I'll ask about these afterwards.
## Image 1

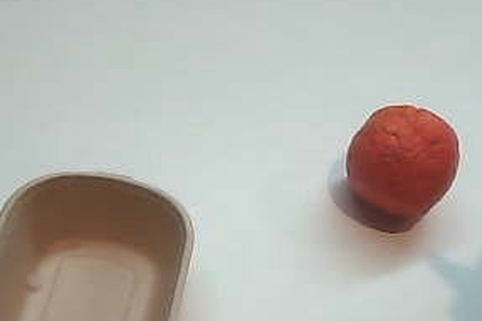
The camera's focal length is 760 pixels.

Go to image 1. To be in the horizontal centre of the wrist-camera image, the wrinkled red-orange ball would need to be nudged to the left.
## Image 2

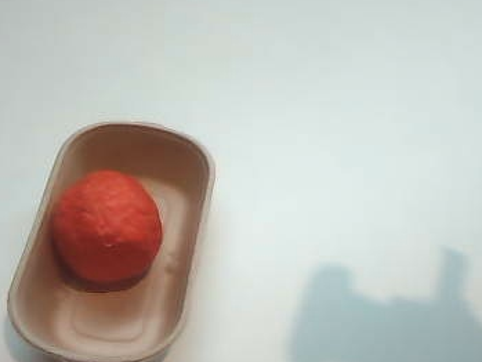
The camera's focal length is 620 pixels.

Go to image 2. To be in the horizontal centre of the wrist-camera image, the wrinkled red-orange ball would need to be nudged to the right.
